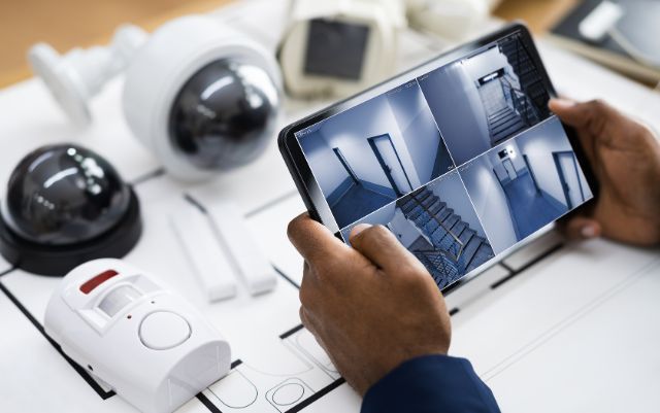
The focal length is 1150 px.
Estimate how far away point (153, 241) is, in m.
0.914
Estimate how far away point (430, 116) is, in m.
0.828
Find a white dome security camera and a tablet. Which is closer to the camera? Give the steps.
White dome security camera: at (178, 92), depth ≈ 92.0 cm
Tablet: at (447, 157), depth ≈ 82.8 cm
Depths: 82.8 < 92.0
Closer to the camera: tablet
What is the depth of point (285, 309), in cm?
85.6
